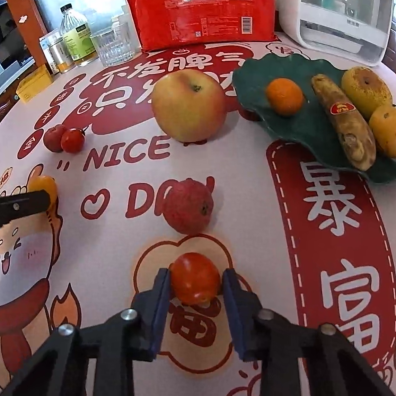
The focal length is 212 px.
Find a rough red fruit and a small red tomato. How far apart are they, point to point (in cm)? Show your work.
Rough red fruit: at (190, 206), depth ≈ 12.4 cm
Small red tomato: at (195, 275), depth ≈ 11.1 cm
Offset across the image ≈ 3.8 cm
Depth offset = 12.4 - 11.1 = 1.3 cm
Straight-line distance = √(offset across the image² + depth offset²) = √(3.8² + 1.3²) = 4.0 cm
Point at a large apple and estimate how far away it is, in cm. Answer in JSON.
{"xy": [188, 105], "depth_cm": 14.2}
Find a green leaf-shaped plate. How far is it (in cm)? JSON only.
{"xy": [309, 126], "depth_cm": 16.9}
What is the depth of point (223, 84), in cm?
23.0
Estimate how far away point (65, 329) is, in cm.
6.4
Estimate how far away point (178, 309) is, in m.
0.123
